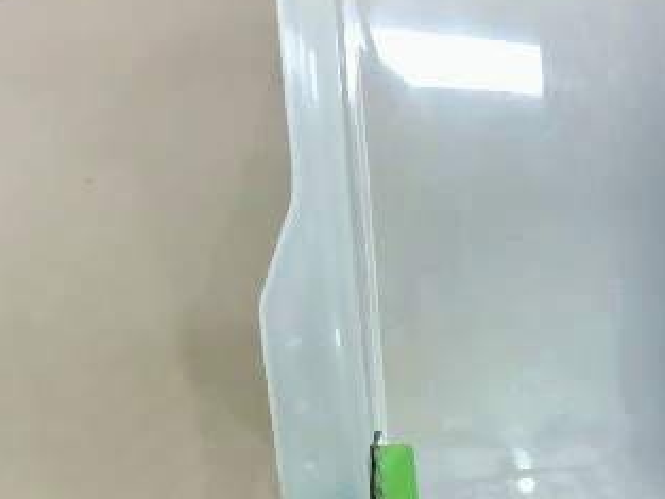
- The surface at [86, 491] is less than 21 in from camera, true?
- yes
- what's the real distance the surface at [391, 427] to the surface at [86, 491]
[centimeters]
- 9.5 cm
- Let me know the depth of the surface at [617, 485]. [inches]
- 8.4 in
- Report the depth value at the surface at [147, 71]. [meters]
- 0.182 m
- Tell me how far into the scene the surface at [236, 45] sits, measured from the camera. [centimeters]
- 18.1 cm
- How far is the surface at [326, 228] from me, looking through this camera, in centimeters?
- 11.7 cm
